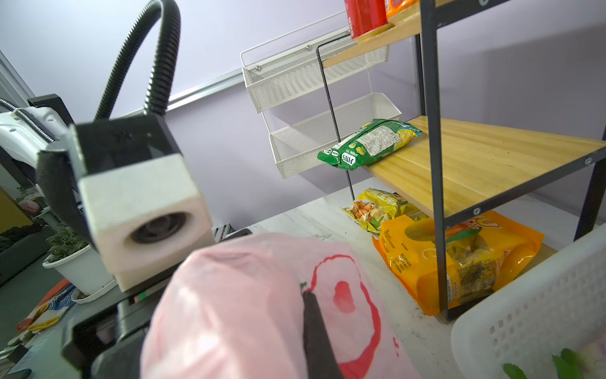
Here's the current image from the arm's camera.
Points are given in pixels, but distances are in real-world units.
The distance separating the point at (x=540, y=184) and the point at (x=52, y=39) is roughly 37.8 in.
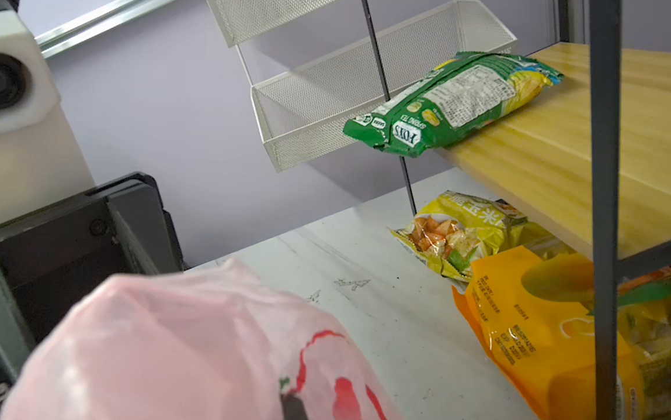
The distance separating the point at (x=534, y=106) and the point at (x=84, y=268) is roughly 14.2 in.
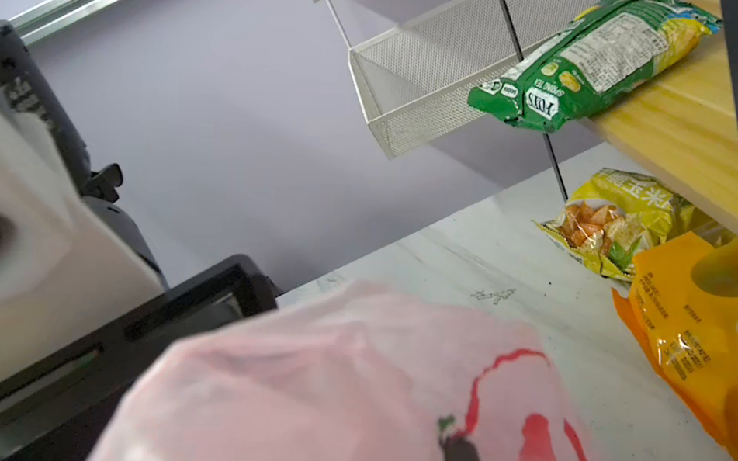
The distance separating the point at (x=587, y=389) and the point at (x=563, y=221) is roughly 5.6 in.
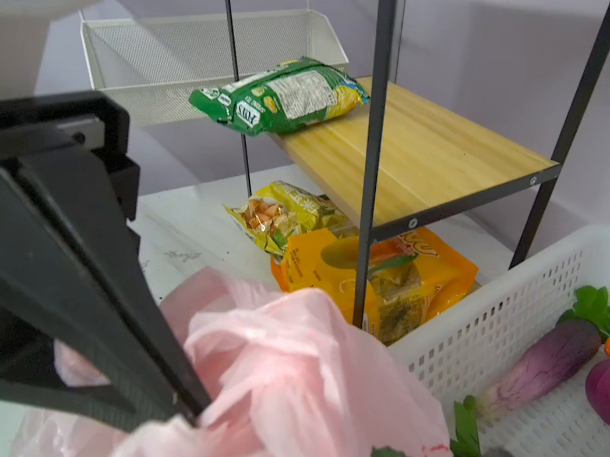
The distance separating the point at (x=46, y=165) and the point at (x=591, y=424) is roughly 16.5 in.
